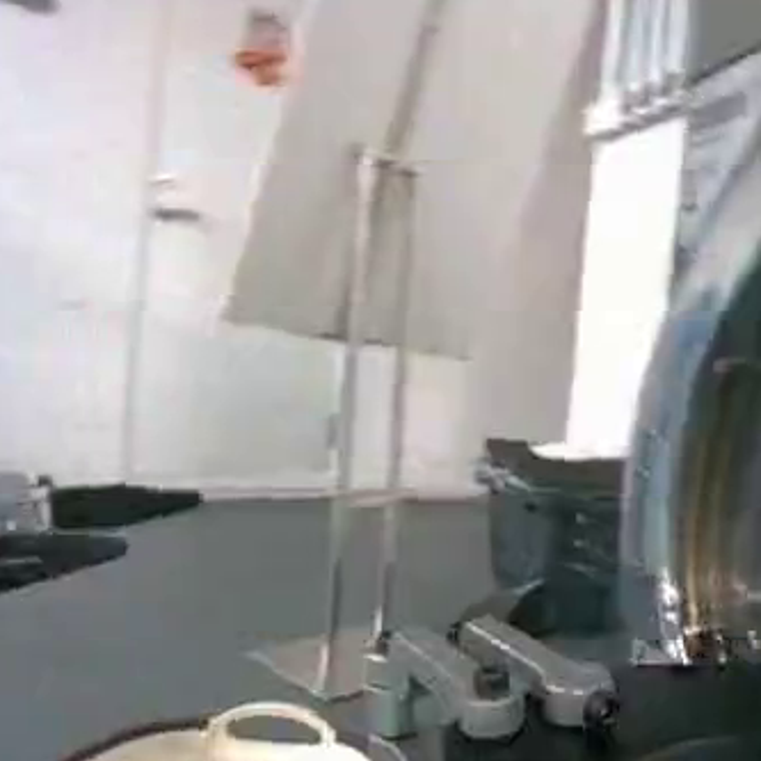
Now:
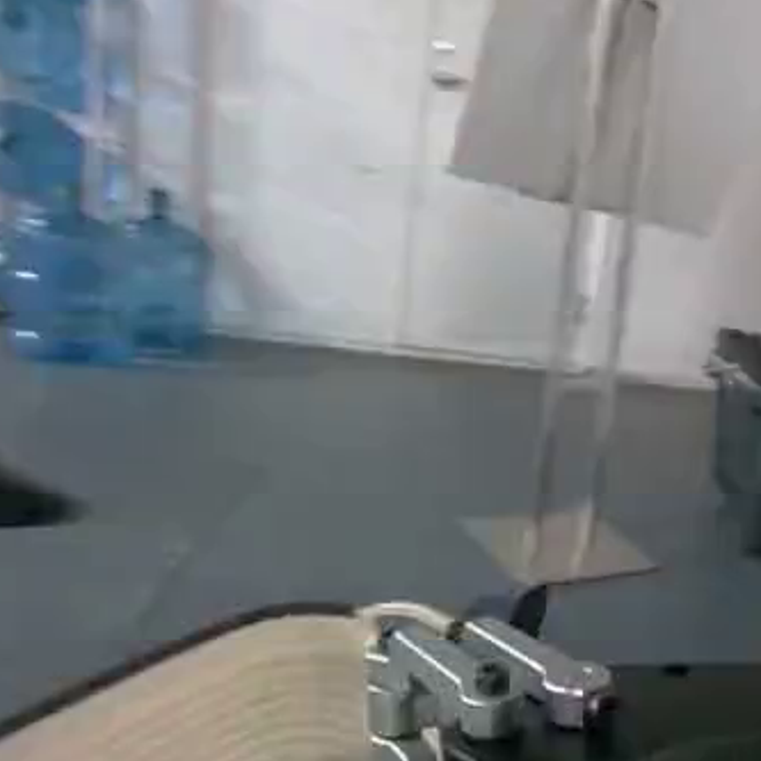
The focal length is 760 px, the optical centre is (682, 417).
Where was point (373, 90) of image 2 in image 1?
[84, 222]
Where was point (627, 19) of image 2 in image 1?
[388, 186]
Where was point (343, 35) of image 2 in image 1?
[44, 166]
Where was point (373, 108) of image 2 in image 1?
[85, 240]
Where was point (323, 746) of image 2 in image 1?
out of view
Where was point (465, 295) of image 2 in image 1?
[204, 427]
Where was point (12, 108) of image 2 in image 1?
out of view
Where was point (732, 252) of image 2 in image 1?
[484, 365]
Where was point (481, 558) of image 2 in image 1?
[277, 682]
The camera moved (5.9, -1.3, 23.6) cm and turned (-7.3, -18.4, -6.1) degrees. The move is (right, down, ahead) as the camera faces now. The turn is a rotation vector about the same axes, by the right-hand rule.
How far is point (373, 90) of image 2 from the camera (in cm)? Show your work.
In image 1: (84, 222)
Lens distortion: too large to triangulate
Estimated depth ≈ 264.5 cm
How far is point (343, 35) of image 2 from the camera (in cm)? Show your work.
In image 1: (44, 166)
Lens distortion: too large to triangulate
Estimated depth ≈ 258.8 cm
